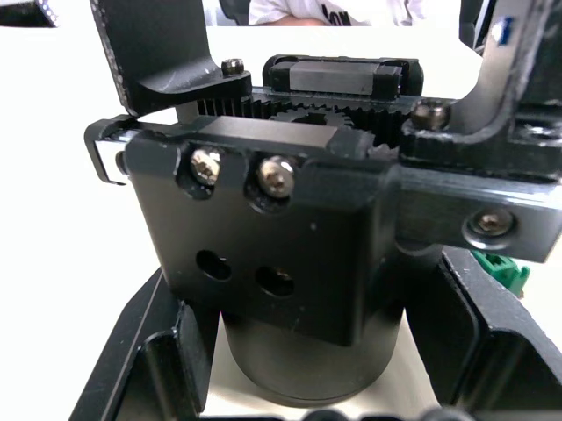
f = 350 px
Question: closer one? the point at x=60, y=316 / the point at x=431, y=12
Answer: The point at x=60, y=316.

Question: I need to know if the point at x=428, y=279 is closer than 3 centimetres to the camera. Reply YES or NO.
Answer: NO.

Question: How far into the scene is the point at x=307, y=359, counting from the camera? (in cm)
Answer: 7.1 centimetres.

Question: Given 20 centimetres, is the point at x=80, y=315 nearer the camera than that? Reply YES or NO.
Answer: YES.

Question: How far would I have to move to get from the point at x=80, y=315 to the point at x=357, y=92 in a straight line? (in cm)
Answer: 9.9 centimetres.

